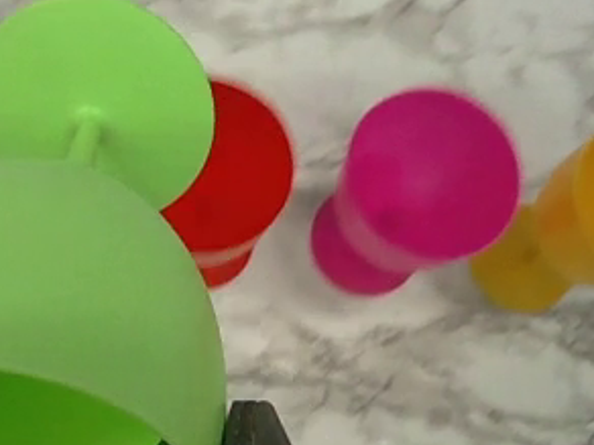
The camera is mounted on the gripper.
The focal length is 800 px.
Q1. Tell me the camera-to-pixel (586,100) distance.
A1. 58.0 centimeters

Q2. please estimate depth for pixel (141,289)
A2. 12.3 centimeters

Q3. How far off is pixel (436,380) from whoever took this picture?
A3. 52.3 centimeters

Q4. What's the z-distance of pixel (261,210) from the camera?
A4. 37.7 centimeters

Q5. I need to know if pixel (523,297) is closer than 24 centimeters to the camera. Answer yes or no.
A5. no

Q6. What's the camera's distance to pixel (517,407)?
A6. 52.5 centimeters

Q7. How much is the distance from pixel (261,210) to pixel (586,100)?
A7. 30.9 centimeters

